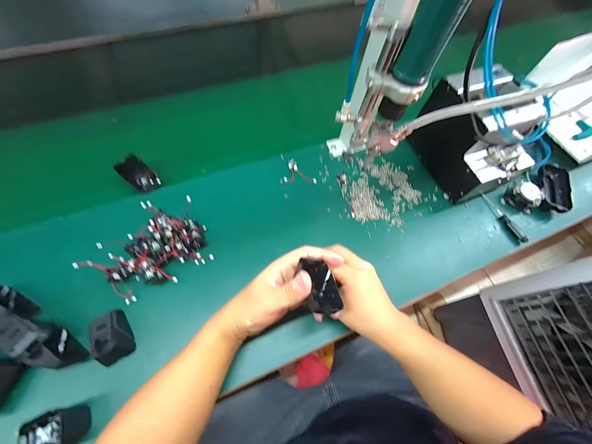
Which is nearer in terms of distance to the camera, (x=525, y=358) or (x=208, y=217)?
(x=208, y=217)

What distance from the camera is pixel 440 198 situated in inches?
19.93

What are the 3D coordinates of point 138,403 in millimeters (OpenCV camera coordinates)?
(-170, 196, 279)

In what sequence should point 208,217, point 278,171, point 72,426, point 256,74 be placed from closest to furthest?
point 72,426 < point 208,217 < point 278,171 < point 256,74

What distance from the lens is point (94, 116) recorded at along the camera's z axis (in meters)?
0.787

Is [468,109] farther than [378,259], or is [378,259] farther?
[378,259]

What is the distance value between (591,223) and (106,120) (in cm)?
218.0

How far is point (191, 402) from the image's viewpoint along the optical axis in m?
0.282

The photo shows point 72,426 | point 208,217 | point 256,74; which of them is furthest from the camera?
point 256,74

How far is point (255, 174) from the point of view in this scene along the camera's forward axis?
1.623 feet

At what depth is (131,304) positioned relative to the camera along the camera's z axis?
38.9cm

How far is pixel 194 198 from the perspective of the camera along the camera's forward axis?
446 mm

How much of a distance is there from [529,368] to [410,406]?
1.773ft

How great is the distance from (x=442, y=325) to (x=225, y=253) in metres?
0.983

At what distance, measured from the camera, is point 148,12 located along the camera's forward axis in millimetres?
884

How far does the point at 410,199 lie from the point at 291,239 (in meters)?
0.243

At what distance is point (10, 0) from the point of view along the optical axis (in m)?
1.185

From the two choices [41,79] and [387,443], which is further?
[41,79]

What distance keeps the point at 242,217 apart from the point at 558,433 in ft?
1.596

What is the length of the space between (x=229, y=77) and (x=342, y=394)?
1.012 m

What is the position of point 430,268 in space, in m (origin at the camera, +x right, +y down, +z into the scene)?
(0.228, 0.079, 0.441)

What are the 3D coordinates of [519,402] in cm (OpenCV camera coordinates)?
(27.0, 21.8, 31.3)

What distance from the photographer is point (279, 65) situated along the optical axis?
3.056 ft
